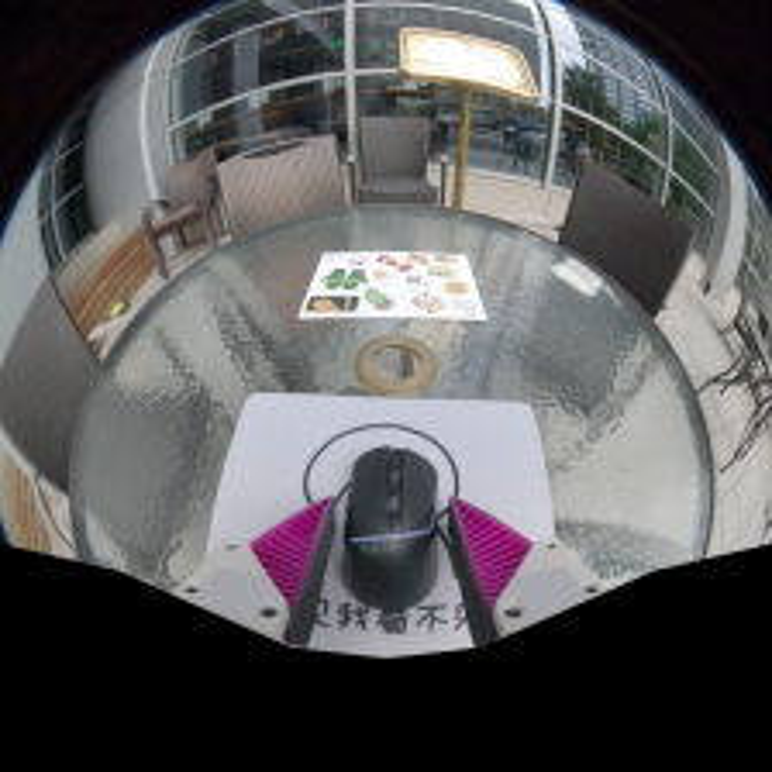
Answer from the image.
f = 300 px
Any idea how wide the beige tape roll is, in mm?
76
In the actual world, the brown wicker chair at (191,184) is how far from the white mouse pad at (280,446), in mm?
2893
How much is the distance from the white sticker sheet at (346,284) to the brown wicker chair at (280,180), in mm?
932
